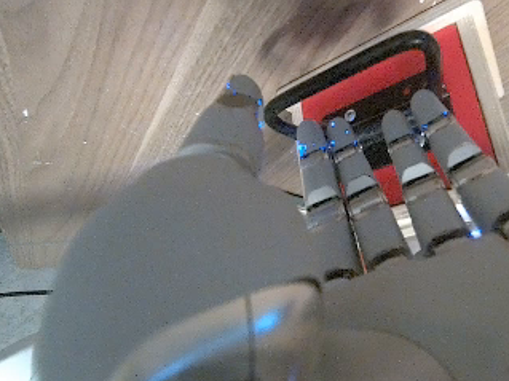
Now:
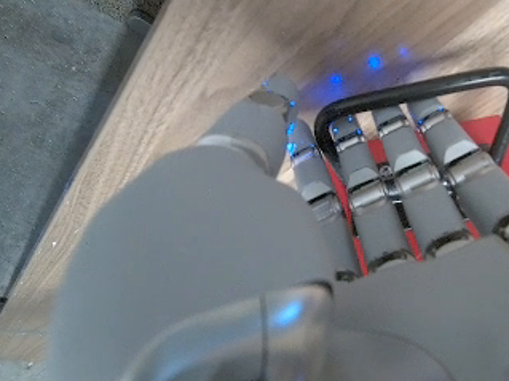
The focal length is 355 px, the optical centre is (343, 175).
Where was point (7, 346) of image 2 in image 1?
[35, 257]
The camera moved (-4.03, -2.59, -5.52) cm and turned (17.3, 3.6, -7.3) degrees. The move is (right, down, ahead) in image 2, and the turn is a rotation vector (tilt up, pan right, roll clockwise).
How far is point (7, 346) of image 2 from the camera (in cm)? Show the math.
Match in image 1: (35, 257)
Lens distortion: small, but non-square pixels can throw off triangulation
Depth by eye ≈ 55.8 cm
